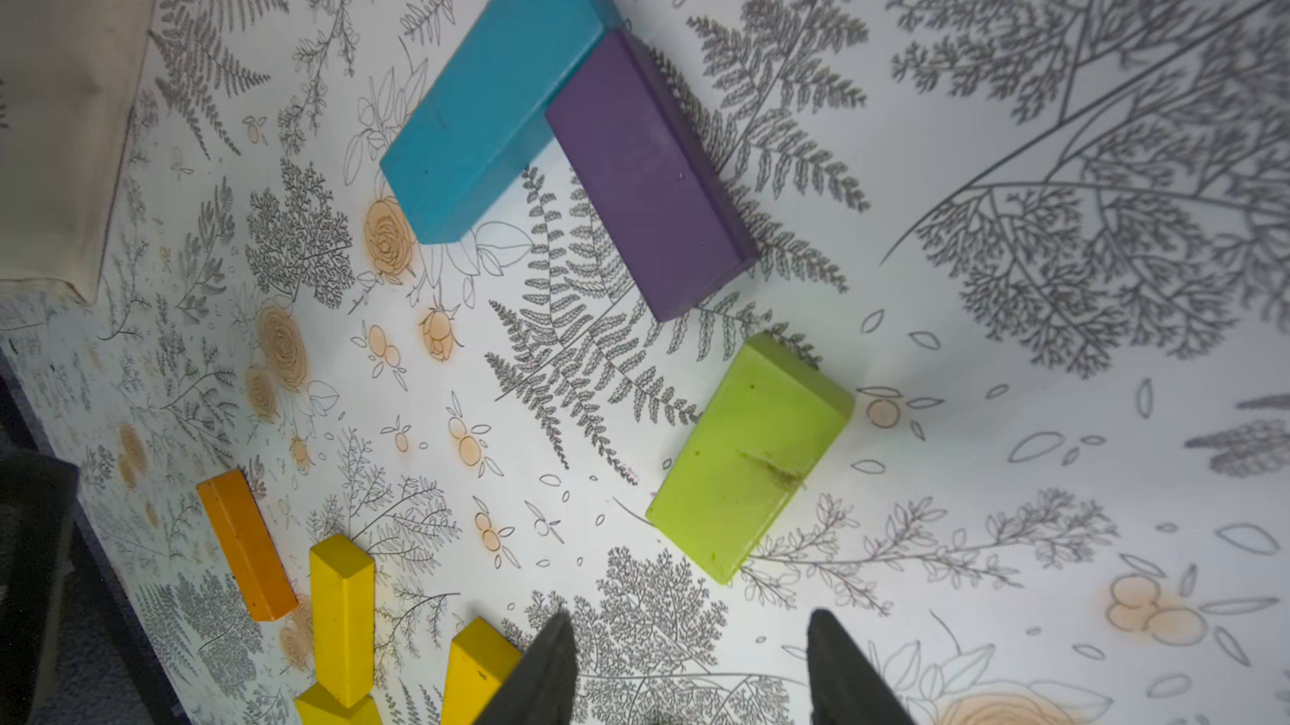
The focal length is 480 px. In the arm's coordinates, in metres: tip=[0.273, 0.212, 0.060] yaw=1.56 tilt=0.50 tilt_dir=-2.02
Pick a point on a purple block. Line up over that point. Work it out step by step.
Purple block: pixel (645, 175)
Going straight down, the gripper lands at: (748, 536)
Gap right in the image ≈ -0.029 m
Gap up in the image ≈ 0.086 m
Image right, in the arm's axes = (cos(yaw), sin(yaw)) = (cos(1.56), sin(1.56)) = (0.011, 1.000)
Image up, in the arm's axes = (-sin(yaw), cos(yaw)) = (-1.000, 0.011)
Move = gap right × image right + gap up × image up = -0.029 × (0.011, 1.000) + 0.086 × (-1.000, 0.011) = (-0.086, -0.028) m
Target = tip + move = (0.273, 0.212) + (-0.086, -0.028) = (0.187, 0.184) m
Distance to move = √((-0.086)² + (-0.028)²) = 0.090 m
Lined up already (within 0.02 m)? 0.090 ≥ 0.02, so no
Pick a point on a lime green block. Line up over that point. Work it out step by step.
Lime green block: pixel (749, 454)
Going straight down, the gripper lands at: (748, 536)
Gap right in the image ≈ 0.000 m
Gap up in the image ≈ 0.023 m
Image right, in the arm's axes = (cos(yaw), sin(yaw)) = (cos(1.56), sin(1.56)) = (0.011, 1.000)
Image up, in the arm's axes = (-sin(yaw), cos(yaw)) = (-1.000, 0.011)
Move = gap right × image right + gap up × image up = 0.000 × (0.011, 1.000) + 0.023 × (-1.000, 0.011) = (-0.023, 0.000) m
Target = tip + move = (0.273, 0.212) + (-0.023, 0.000) = (0.250, 0.212) m
Distance to move = √((-0.023)² + 0.000²) = 0.023 m
Lined up already (within 0.02 m)? 0.023 ≥ 0.02, so no
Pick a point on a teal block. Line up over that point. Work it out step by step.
Teal block: pixel (498, 101)
Going straight down, the gripper lands at: (748, 536)
Gap right in the image ≈ -0.075 m
Gap up in the image ≈ 0.105 m
Image right, in the arm's axes = (cos(yaw), sin(yaw)) = (cos(1.56), sin(1.56)) = (0.011, 1.000)
Image up, in the arm's axes = (-sin(yaw), cos(yaw)) = (-1.000, 0.011)
Move = gap right × image right + gap up × image up = -0.075 × (0.011, 1.000) + 0.105 × (-1.000, 0.011) = (-0.106, -0.074) m
Target = tip + move = (0.273, 0.212) + (-0.106, -0.074) = (0.167, 0.138) m
Distance to move = √((-0.106)² + (-0.074)²) = 0.129 m
Lined up already (within 0.02 m)? 0.129 ≥ 0.02, so no
